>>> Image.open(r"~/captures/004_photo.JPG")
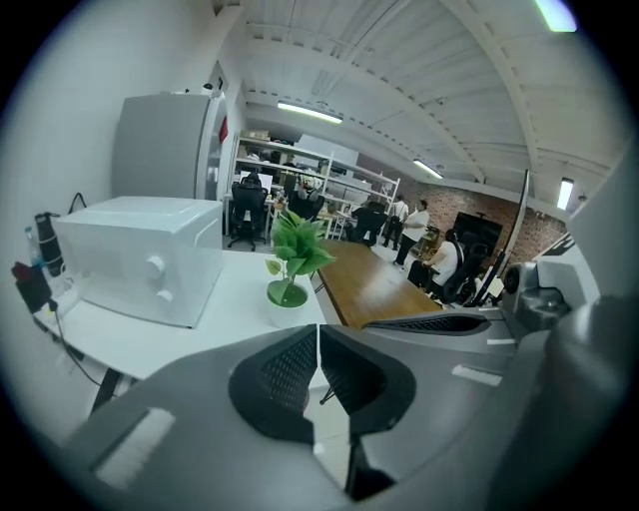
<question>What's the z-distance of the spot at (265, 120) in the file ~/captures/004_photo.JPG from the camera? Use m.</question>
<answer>2.51 m</answer>
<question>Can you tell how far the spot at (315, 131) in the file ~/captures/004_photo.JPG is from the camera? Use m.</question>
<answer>2.95 m</answer>
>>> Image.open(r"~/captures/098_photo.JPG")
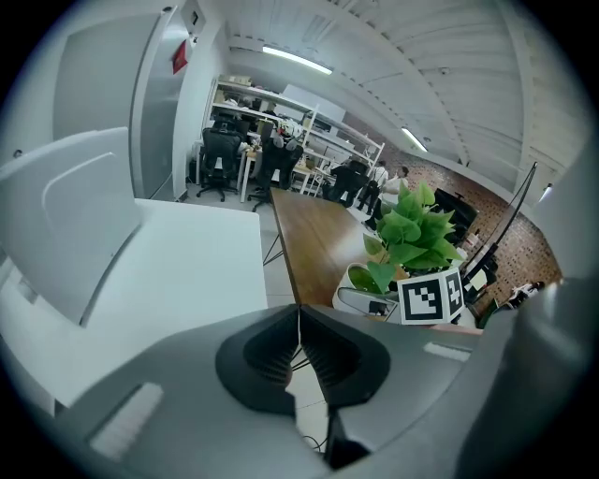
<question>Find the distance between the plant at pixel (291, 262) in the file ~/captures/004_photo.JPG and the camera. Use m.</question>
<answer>0.29 m</answer>
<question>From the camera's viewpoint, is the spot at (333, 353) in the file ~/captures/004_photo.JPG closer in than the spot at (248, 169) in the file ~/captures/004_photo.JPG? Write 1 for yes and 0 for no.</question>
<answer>1</answer>
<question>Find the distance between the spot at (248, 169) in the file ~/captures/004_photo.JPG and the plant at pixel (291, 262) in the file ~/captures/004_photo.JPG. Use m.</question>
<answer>3.45 m</answer>
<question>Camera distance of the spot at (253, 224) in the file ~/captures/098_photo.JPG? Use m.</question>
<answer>0.46 m</answer>
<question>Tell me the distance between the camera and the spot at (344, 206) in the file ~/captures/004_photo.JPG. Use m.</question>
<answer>3.44 m</answer>
